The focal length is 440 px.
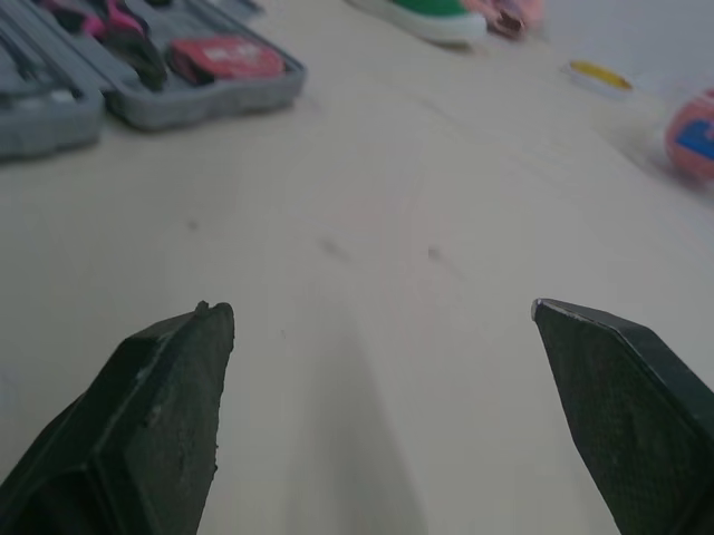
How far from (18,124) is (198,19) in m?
0.19

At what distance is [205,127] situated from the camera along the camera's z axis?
0.797 ft

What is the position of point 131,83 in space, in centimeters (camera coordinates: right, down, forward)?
(-12.0, -9.7, 23.0)

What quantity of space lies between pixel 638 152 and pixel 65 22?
1.500ft

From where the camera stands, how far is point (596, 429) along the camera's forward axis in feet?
0.25

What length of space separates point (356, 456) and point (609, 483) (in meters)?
0.08

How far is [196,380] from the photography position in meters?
0.07

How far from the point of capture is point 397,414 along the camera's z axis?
14.5 cm

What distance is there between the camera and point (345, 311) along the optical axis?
0.17m

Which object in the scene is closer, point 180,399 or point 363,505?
point 180,399

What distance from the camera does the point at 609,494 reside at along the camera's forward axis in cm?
7.3

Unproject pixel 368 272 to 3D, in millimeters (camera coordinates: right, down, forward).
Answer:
(4, 2, 192)

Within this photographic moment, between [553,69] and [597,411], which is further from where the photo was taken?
[553,69]

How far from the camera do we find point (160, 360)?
66 mm

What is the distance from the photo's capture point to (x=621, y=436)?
0.07 meters

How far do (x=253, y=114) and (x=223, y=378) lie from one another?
8.36 inches
